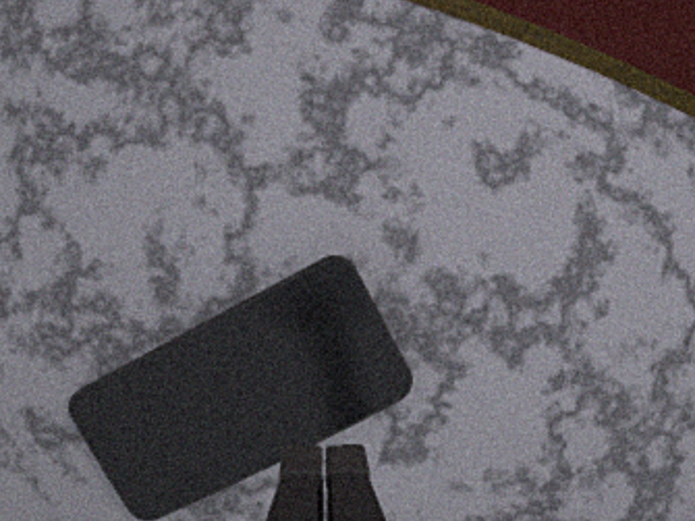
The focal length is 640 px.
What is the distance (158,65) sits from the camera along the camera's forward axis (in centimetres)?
26.3

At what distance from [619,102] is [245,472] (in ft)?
0.78

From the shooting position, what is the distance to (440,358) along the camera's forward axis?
0.909 ft

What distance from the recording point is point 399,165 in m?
0.27

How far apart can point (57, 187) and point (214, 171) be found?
0.07 metres

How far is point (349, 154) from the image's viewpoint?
0.884ft

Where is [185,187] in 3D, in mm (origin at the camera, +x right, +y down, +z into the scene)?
(-69, -31, 267)

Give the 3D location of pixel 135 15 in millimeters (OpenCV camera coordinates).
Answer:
(-93, -109, 261)

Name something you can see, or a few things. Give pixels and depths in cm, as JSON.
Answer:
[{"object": "phone", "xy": [243, 391], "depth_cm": 26.5}]

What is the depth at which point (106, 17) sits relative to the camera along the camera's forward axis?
260mm

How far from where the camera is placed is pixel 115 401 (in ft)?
0.86

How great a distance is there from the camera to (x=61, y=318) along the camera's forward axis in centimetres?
26.7

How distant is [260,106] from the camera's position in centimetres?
26.6
